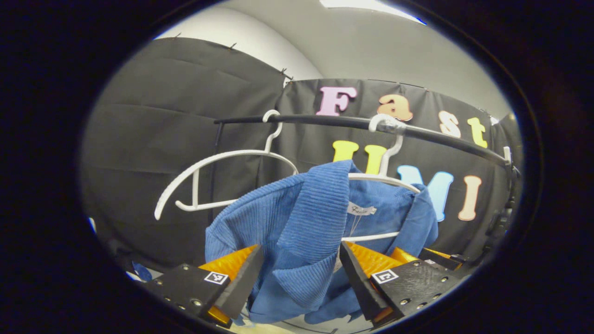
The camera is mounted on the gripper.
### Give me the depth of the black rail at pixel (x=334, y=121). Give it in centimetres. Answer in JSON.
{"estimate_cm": 21.9}

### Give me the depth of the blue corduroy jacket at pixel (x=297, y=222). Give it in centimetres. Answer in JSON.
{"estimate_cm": 14.2}

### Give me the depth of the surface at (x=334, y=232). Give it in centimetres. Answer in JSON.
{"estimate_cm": 13.4}

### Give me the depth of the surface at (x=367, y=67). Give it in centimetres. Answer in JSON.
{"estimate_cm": 199.8}

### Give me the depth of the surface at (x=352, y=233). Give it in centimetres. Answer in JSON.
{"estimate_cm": 17.5}

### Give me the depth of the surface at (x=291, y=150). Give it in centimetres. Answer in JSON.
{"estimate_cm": 103.9}

